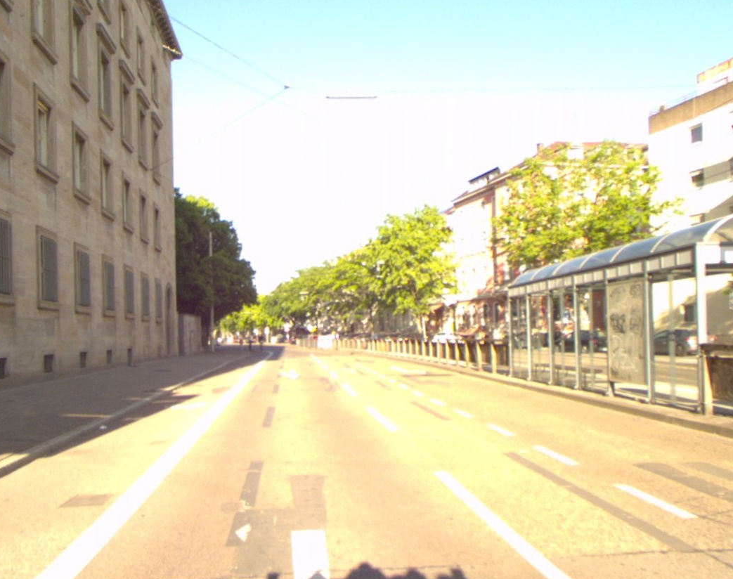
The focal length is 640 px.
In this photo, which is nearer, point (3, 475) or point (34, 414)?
point (3, 475)

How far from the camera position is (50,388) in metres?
17.0

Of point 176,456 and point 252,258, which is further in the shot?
point 252,258

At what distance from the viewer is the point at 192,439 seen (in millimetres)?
9922

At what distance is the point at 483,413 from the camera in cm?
1253

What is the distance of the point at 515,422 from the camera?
1117 cm

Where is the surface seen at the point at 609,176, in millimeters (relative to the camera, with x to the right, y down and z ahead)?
(14835, -6914, 43506)

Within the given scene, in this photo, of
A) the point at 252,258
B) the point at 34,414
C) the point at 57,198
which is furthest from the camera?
the point at 252,258

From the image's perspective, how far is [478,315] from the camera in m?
67.9

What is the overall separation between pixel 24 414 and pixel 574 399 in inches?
434

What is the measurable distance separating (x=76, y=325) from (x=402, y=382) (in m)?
11.3

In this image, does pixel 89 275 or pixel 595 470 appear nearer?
pixel 595 470

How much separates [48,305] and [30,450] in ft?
35.9

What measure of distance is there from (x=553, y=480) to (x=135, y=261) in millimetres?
26554

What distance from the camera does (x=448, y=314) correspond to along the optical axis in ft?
244

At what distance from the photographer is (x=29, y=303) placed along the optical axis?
1713cm

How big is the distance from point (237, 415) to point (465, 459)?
5.97 meters

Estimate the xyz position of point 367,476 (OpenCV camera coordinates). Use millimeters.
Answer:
(-39, 2174, 7324)

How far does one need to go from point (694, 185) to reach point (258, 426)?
40328mm

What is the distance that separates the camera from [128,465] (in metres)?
7.98

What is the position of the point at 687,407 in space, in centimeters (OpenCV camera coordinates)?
(563, 217, 1220)

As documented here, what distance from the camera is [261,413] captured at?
43.0 feet

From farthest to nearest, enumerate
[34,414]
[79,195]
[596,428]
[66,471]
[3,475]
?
[79,195]
[34,414]
[596,428]
[66,471]
[3,475]
